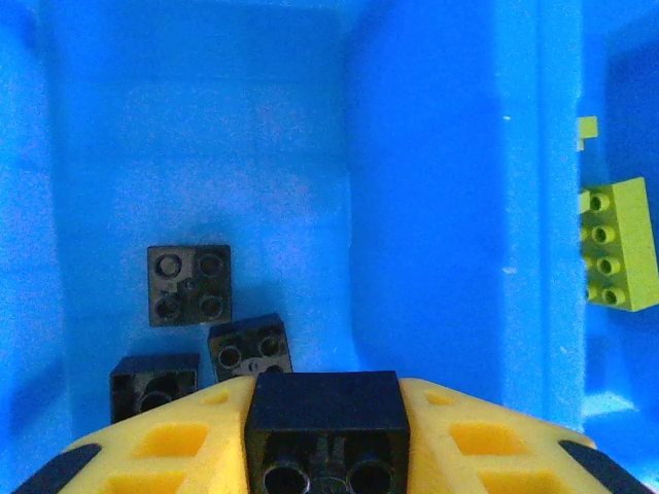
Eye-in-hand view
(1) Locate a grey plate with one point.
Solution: This photo doesn't show any grey plate.
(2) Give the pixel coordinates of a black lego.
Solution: (326, 404)
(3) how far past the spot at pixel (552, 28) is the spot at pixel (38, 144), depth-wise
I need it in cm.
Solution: 6.8 centimetres
